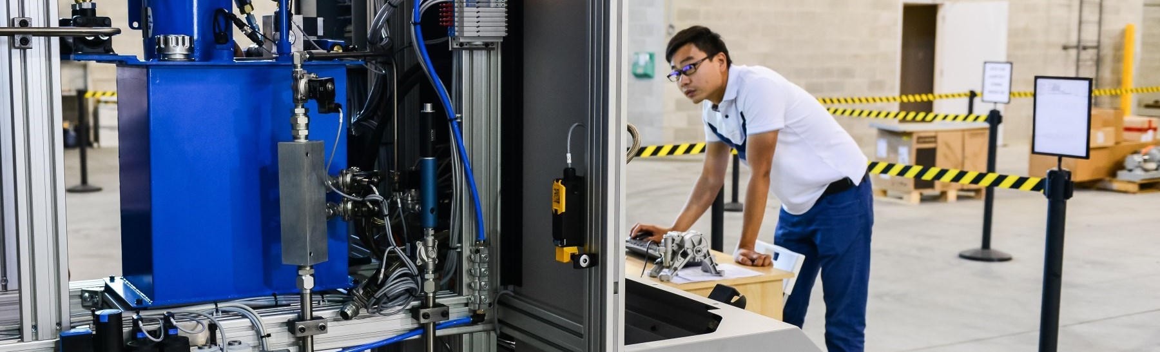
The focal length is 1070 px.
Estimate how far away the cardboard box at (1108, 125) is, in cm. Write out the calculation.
Opposite edges: (1106, 108), (1106, 146)
Real size ~ 28.1 cm
Apparent size = 146 - 108 = 38 px
Distance = focal length * real size / apparent size = 1070 * 28.1 / 38 = 791.2 cm
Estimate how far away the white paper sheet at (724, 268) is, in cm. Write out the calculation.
Opposite edges: (670, 281), (761, 272)
Real size ~ 23.9 cm
Apparent size = sqrt((761 - 670)**2 + (281 - 272)**2) = 91 px
Distance = focal length * real size / apparent size = 1070 * 23.9 / 91 = 281.0 cm
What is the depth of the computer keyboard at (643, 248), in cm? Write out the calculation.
Opposite edges: (625, 244), (660, 253)
Real size ~ 10.2 cm
Apparent size = sqrt((660 - 625)**2 + (253 - 244)**2) = 36 px
Distance = focal length * real size / apparent size = 1070 * 10.2 / 36 = 303.2 cm
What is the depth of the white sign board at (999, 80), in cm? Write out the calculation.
Opposite edges: (996, 61), (996, 103)
Real size ~ 28.0 cm
Apparent size = 103 - 61 = 42 px
Distance = focal length * real size / apparent size = 1070 * 28.0 / 42 = 713.3 cm
